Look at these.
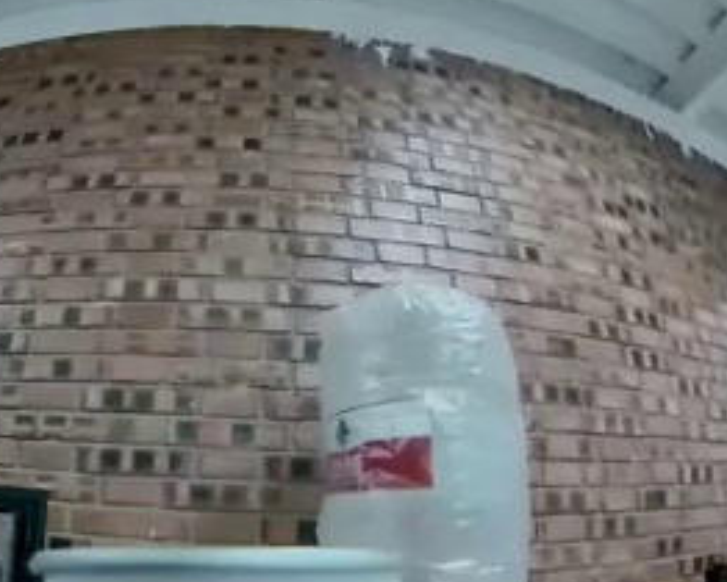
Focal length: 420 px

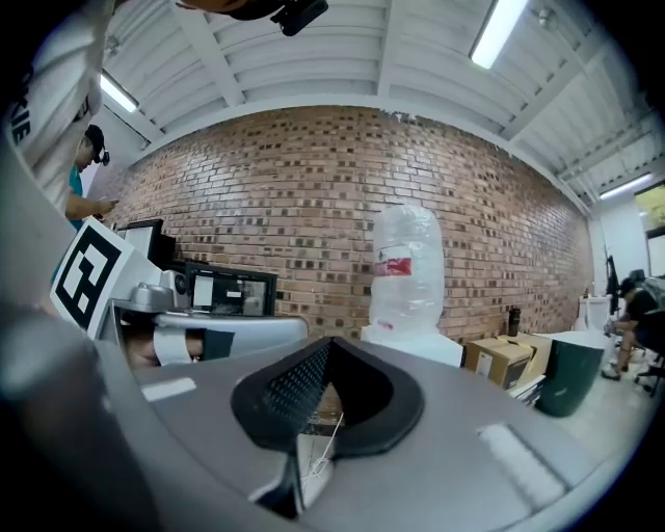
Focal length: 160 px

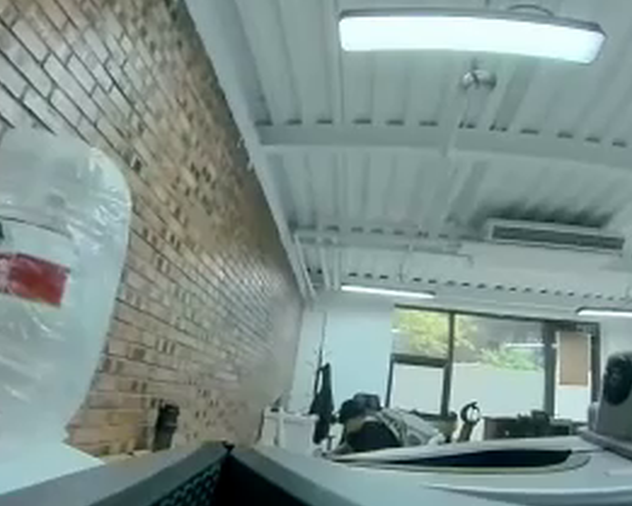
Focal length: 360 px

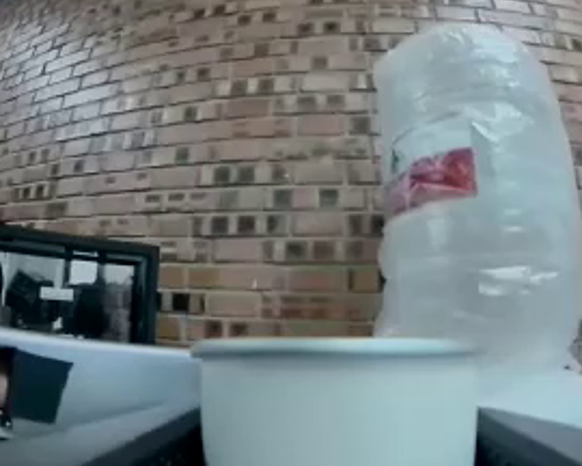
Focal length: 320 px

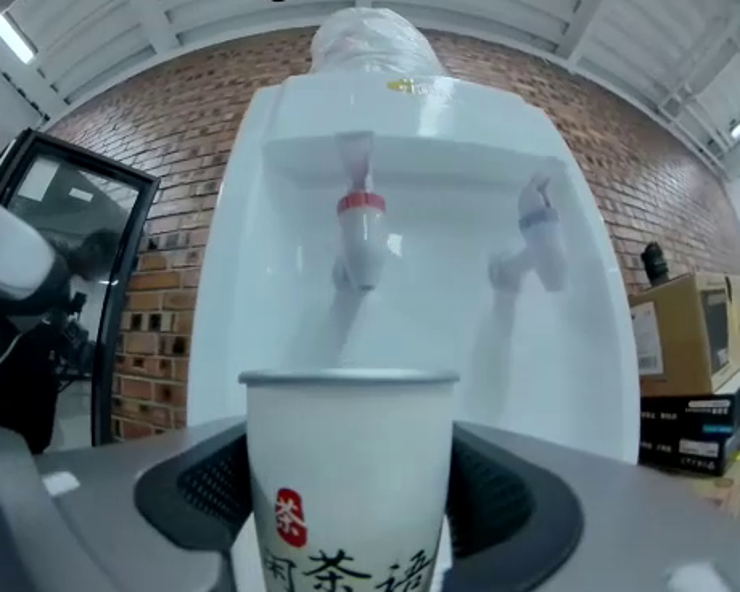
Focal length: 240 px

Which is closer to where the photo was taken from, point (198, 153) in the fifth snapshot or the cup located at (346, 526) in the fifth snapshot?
the cup located at (346, 526) in the fifth snapshot

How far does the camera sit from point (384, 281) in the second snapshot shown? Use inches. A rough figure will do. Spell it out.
nineteen inches

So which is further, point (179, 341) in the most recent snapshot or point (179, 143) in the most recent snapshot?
point (179, 143) in the most recent snapshot

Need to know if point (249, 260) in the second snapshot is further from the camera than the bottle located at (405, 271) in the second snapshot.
yes

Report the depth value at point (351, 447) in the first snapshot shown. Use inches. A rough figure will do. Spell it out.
eighteen inches

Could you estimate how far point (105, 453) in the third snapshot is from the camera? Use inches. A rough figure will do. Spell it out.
thirty-eight inches

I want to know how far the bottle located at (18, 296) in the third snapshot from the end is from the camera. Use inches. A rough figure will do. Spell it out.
thirteen inches

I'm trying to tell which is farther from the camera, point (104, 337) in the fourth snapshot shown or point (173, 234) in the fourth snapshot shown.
point (173, 234) in the fourth snapshot shown

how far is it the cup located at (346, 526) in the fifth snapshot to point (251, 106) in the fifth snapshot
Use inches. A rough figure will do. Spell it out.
ten inches

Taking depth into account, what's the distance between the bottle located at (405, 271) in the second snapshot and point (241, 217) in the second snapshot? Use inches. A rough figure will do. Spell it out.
thirty-seven inches

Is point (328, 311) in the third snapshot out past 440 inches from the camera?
no

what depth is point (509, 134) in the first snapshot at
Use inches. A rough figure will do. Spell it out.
fifty-three inches

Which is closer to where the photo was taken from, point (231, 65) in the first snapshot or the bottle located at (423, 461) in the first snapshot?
the bottle located at (423, 461) in the first snapshot

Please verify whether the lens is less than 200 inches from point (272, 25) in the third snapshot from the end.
yes

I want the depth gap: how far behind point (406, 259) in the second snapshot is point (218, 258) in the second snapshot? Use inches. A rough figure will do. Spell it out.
fifteen inches

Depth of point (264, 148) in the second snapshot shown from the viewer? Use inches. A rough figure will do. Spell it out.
thirty-six inches

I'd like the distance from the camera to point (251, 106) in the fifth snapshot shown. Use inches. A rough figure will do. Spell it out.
six inches

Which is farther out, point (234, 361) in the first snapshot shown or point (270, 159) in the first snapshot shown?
point (270, 159) in the first snapshot shown

